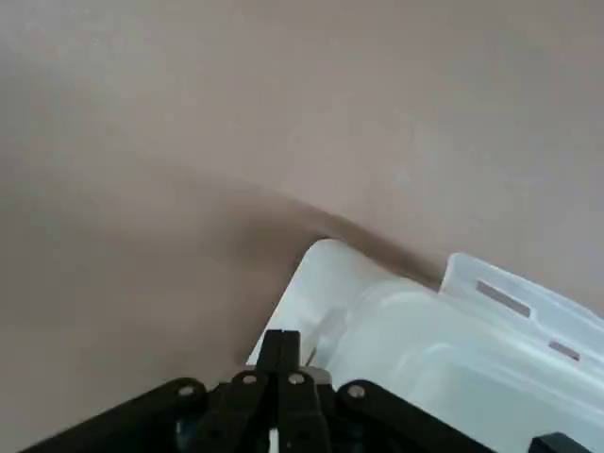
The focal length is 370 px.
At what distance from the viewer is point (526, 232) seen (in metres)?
0.289

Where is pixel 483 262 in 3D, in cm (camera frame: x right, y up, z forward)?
(14.2, -2.5, 28.7)

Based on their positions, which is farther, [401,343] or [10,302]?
[10,302]

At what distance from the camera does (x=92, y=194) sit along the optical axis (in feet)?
0.712

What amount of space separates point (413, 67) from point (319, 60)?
64 millimetres

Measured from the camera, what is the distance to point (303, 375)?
11.0 cm

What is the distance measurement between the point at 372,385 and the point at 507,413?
8.3 centimetres

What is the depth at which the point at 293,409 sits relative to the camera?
0.090m

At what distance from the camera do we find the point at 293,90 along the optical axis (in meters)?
0.226

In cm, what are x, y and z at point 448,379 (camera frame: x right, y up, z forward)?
(5.5, -5.6, 13.8)

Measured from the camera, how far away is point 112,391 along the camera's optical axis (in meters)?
0.250

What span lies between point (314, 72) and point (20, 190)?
0.187m

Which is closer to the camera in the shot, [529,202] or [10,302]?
[10,302]

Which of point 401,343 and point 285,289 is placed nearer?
point 401,343

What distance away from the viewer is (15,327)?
227 mm

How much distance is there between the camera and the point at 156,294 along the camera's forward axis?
240mm

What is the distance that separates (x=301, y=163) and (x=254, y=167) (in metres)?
0.031

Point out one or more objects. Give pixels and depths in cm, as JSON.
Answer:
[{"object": "lid", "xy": [443, 348], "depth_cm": 13.7}]
